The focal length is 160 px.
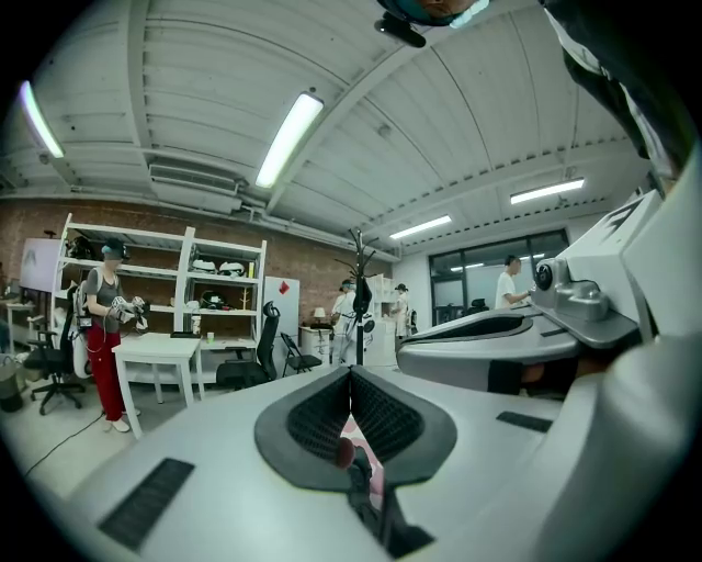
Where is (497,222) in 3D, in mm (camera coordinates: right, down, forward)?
(3550, -1461, 3116)

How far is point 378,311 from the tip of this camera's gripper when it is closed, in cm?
417.8

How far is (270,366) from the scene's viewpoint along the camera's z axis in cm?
148.9

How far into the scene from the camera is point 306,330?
9.463 ft

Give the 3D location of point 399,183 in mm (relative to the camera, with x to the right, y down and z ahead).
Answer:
(753, -1524, 2285)

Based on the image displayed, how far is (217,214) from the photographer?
2.171m

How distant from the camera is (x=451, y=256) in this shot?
4.327 meters

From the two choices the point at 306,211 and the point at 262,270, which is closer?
the point at 262,270

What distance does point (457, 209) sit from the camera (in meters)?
2.840

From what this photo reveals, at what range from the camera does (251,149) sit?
59.62 inches

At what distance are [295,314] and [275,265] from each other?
3.601ft

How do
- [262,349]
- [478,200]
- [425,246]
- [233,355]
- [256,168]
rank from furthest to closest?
[425,246]
[478,200]
[233,355]
[256,168]
[262,349]

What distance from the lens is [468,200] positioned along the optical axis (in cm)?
251.9

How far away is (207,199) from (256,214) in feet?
2.809

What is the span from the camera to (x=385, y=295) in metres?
4.355

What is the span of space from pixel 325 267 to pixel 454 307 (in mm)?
3598

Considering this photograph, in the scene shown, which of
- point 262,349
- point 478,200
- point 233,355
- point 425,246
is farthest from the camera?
point 425,246

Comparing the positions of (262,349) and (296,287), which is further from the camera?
(296,287)

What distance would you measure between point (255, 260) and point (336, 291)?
1.869 metres

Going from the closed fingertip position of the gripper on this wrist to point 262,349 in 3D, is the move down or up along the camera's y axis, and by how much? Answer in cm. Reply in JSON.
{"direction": "down", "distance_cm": 65.5}

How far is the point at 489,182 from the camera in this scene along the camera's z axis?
1.742 meters

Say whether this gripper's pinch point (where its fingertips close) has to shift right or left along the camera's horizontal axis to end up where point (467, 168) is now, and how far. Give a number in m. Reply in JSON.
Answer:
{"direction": "right", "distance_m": 1.639}

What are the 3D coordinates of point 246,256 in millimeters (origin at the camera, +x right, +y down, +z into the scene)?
(-1638, -409, 2325)

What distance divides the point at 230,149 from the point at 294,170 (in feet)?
2.876

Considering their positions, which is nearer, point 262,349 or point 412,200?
point 262,349

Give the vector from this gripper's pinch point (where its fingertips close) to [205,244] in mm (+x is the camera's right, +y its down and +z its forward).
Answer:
(-1858, -540, 1575)

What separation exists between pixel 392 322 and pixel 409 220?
2518 mm
